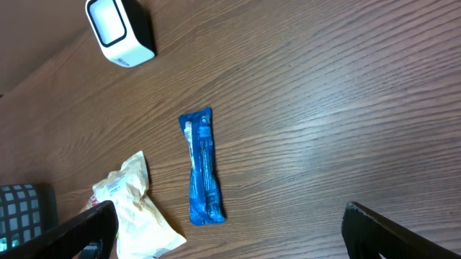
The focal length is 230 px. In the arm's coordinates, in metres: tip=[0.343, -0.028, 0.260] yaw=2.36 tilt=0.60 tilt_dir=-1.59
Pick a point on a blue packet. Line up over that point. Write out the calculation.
Blue packet: pixel (205, 209)
Where the gripper would land: (309, 152)
Error right in the picture ≈ -0.164 m
Error up in the picture ≈ -0.104 m
Picture right, in the arm's axes = (cos(yaw), sin(yaw)) = (cos(2.36), sin(2.36)) = (-0.710, 0.704)
Picture up, in the arm's axes = (-sin(yaw), cos(yaw)) = (-0.704, -0.710)
Move = error right × picture right + error up × picture up = -0.164 × (-0.710, 0.704) + (-0.104) × (-0.704, -0.710) = (0.190, -0.042) m
New position = tip + move = (0.343, -0.028) + (0.190, -0.042) = (0.533, -0.070) m
Distance to move = √(0.190² + (-0.042)²) = 0.195 m
Lined up already (within 0.02 m)? 0.195 ≥ 0.02, so no
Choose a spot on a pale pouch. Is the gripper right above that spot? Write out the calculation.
Pale pouch: pixel (148, 238)
Where the gripper would land: (309, 152)
Error right in the picture ≈ -0.282 m
Error up in the picture ≈ -0.173 m
Picture right, in the arm's axes = (cos(yaw), sin(yaw)) = (cos(2.36), sin(2.36)) = (-0.710, 0.704)
Picture up, in the arm's axes = (-sin(yaw), cos(yaw)) = (-0.704, -0.710)
Move = error right × picture right + error up × picture up = -0.282 × (-0.710, 0.704) + (-0.173) × (-0.704, -0.710) = (0.322, -0.076) m
New position = tip + move = (0.343, -0.028) + (0.322, -0.076) = (0.665, -0.104) m
Distance to move = √(0.322² + (-0.076)²) = 0.331 m
Lined up (within 0.02 m)? 0.331 ≥ 0.02, so no
